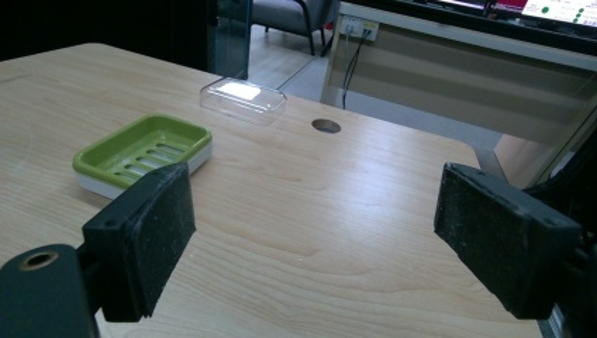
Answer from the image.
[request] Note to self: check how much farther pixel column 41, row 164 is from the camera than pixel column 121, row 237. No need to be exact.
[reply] 11 inches
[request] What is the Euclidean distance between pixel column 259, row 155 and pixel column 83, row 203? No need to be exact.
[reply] 8 inches
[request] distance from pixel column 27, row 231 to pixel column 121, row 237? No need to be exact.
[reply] 11 inches
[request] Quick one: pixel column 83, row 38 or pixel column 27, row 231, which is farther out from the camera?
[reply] pixel column 83, row 38
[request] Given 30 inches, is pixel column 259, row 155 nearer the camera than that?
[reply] yes
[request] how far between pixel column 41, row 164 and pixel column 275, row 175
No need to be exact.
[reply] 10 inches
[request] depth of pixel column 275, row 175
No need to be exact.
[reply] 15 inches
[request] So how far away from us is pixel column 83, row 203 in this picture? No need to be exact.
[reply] 12 inches
